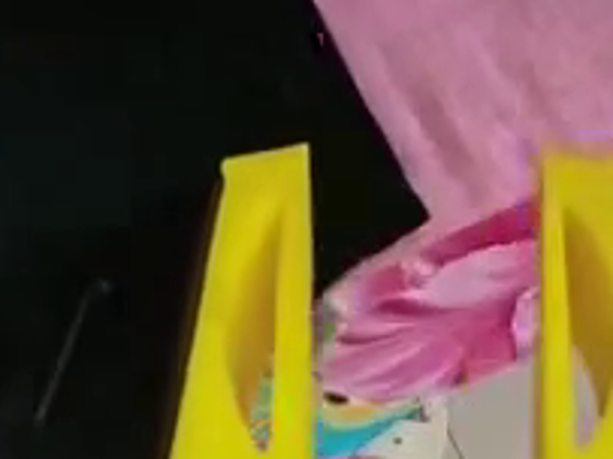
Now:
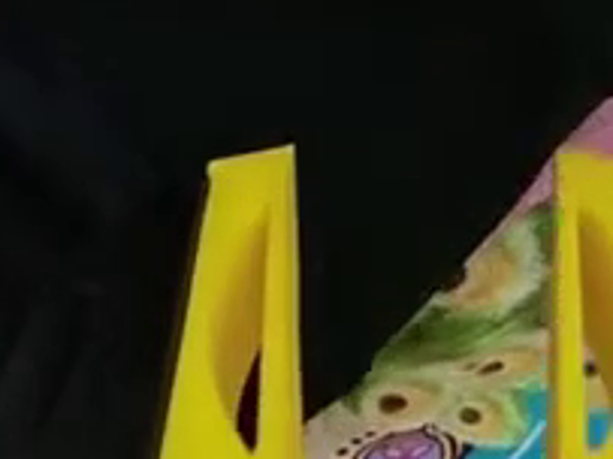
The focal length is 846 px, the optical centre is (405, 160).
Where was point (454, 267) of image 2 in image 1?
hidden
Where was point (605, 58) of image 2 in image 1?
[369, 218]
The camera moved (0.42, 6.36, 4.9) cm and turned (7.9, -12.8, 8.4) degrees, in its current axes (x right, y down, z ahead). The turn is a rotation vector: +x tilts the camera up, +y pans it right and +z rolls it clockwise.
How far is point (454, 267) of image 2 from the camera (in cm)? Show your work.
Match in image 1: hidden, so can't triangulate
Depth ~ 18.5 cm
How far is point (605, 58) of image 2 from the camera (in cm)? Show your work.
Match in image 1: (369, 218)
Lens distortion: small
Corrected for the turn = (369, 218) rotated by (-7.9, 12.8, -8.4) degrees = (579, 330)
Shift in y = 330 - 58 = 272 px
Pixels from centre = 330 - 160 = 170 px
Depth = (focal length * move down - pixels from centre * move ahead) / shift = (846 * 6.36 - 170 * 4.9) / 272 = (5380.56 - 833) / 272 = 4547.56 / 272 = 16.7 cm
